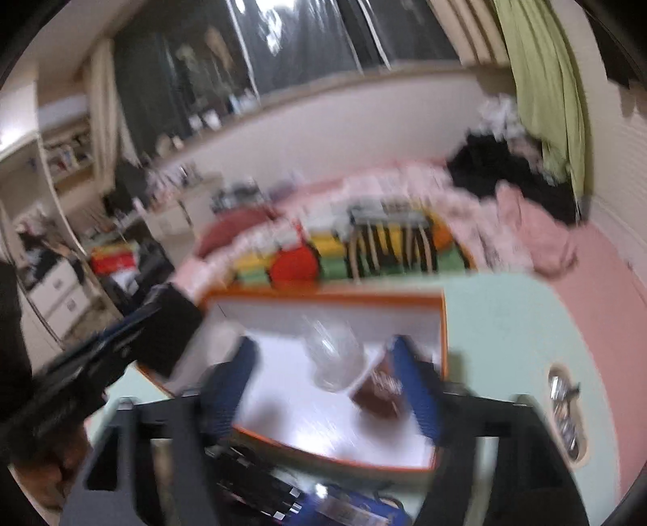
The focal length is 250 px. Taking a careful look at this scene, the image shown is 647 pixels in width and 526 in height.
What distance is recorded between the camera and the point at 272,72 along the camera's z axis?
105.6 cm

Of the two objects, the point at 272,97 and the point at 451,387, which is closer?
the point at 451,387

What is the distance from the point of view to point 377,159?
49.81 inches

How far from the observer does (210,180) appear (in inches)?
56.35

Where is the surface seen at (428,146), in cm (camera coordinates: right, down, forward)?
(57.2, -65.8, 116.0)

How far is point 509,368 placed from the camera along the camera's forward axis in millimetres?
152

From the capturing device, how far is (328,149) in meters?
1.28

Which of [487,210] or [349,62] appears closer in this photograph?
[487,210]

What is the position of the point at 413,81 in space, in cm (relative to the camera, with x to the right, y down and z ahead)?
(46.9, -96.9, 97.6)

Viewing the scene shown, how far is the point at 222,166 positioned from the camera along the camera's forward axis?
1377 mm

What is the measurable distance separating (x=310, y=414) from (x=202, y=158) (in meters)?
1.61

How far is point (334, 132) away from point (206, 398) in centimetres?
138.5

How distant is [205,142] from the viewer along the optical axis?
4.231 feet

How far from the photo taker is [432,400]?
7.0 cm

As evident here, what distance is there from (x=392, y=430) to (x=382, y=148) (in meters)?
1.35

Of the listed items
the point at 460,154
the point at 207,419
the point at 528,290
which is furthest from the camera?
the point at 460,154

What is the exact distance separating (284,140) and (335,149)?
0.950 feet

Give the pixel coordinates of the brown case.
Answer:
(382, 393)
